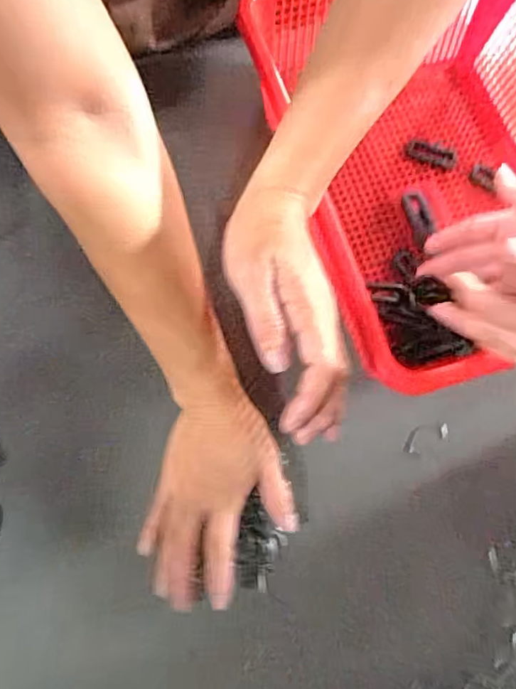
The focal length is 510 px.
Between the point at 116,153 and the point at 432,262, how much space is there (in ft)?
0.852

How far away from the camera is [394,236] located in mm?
478

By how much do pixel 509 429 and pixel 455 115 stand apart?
316mm

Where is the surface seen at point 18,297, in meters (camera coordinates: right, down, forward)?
(-0.227, -0.044, 0.476)

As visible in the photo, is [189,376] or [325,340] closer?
[325,340]

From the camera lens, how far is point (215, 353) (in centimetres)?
36.7

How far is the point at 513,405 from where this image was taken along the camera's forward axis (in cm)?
43.4

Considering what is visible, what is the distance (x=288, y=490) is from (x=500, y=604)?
0.191 meters

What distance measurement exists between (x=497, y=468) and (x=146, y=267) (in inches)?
12.89

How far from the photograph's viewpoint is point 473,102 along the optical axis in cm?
52.2

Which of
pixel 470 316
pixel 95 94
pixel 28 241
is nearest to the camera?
pixel 95 94

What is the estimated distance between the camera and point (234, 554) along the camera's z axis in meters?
0.369

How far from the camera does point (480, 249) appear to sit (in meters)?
0.386

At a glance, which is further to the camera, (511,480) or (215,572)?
(511,480)

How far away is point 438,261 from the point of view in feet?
1.352

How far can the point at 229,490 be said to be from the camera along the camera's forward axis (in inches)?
14.77

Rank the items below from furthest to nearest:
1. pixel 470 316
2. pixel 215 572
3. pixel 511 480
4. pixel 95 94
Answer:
pixel 511 480 → pixel 215 572 → pixel 470 316 → pixel 95 94

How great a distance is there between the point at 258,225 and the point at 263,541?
248 millimetres

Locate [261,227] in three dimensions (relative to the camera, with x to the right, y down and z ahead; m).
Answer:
(0.002, -0.065, 0.284)

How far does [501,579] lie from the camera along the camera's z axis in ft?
1.322

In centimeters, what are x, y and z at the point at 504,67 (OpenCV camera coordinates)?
(23.9, -26.8, 49.8)

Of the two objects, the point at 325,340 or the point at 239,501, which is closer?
the point at 325,340

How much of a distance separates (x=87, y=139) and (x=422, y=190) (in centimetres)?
33.0
